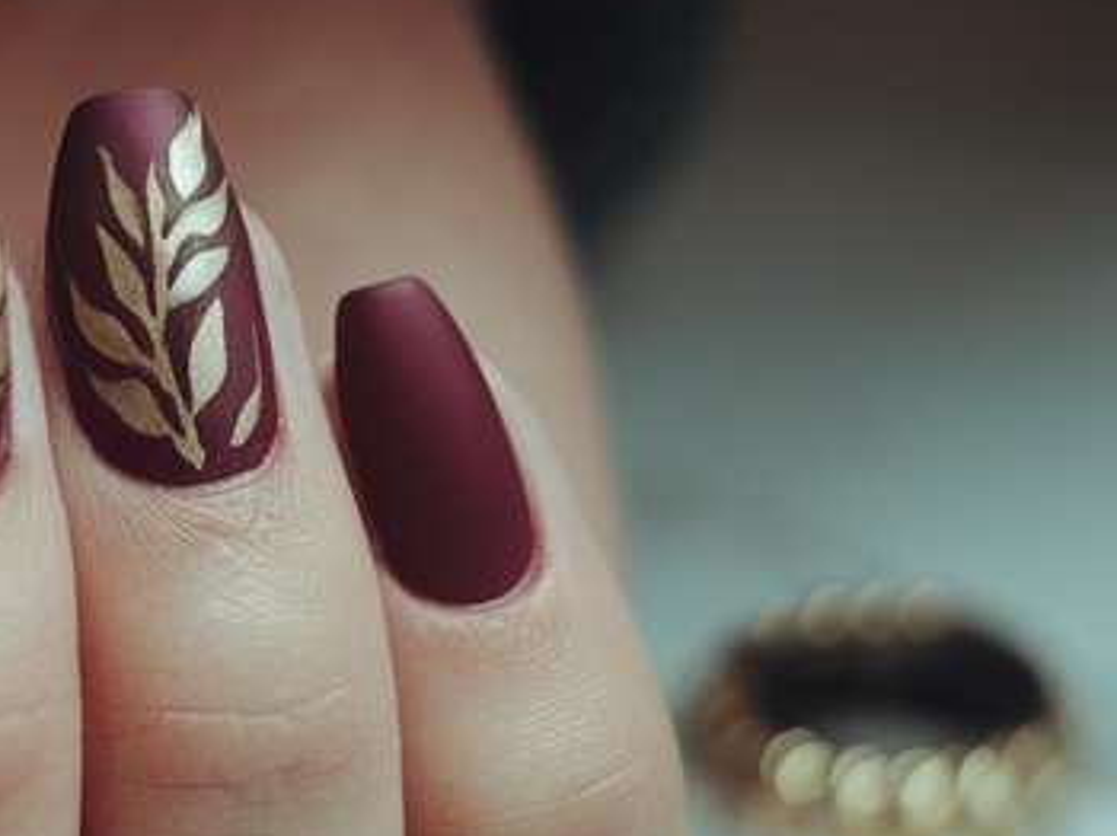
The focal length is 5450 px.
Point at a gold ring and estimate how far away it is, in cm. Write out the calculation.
Location: (876, 684)
Endpoints: (703, 690), (1073, 767)
Span in pixels = sqrt((1073 - 703)^2 + (767 - 690)^2) = 378 px
Real span: about 2.0 cm
Distance = focal length * real span / span in pixels = 5450 * 2.0 / 378 = 28.8 cm
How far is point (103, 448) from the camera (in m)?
0.226
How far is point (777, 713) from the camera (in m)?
0.294
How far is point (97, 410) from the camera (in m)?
0.227
